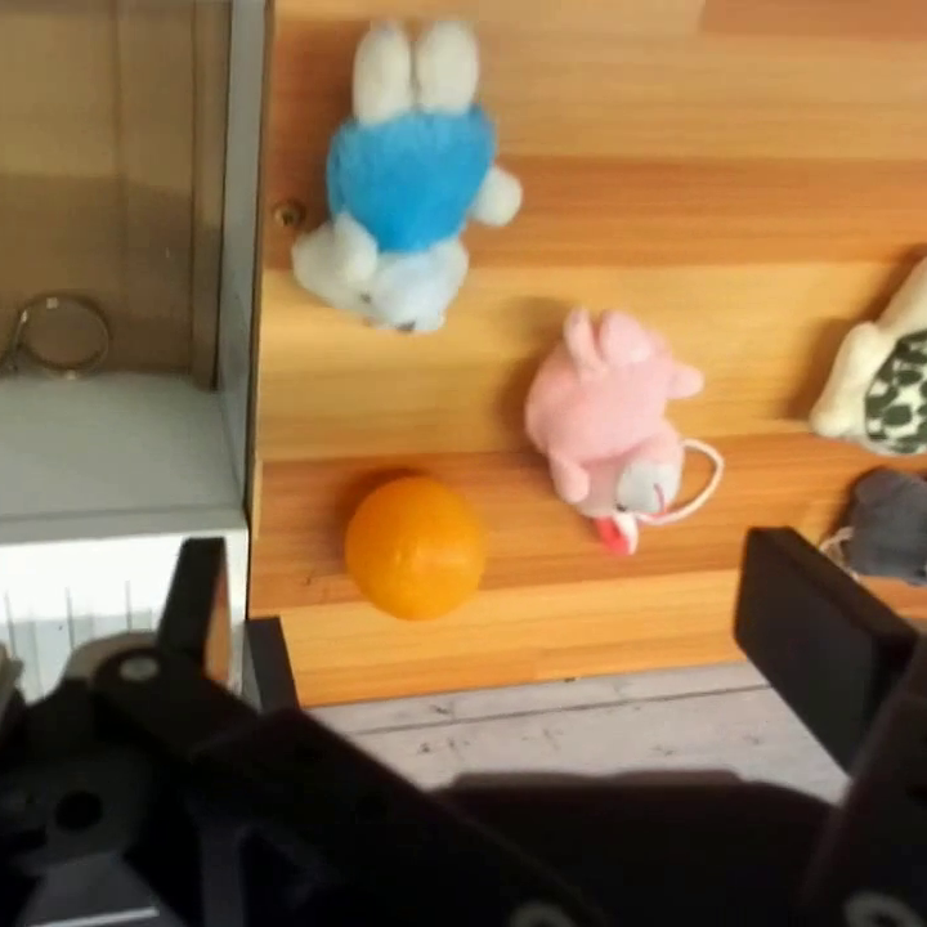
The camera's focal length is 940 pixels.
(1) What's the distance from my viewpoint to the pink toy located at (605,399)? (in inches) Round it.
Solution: 11 inches.
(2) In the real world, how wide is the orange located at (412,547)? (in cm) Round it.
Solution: 4 centimeters.
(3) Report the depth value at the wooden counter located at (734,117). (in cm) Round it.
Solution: 25 centimeters.
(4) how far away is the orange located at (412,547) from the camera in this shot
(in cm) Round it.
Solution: 28 centimeters.
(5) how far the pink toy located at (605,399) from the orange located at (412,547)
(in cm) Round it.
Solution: 7 centimeters.
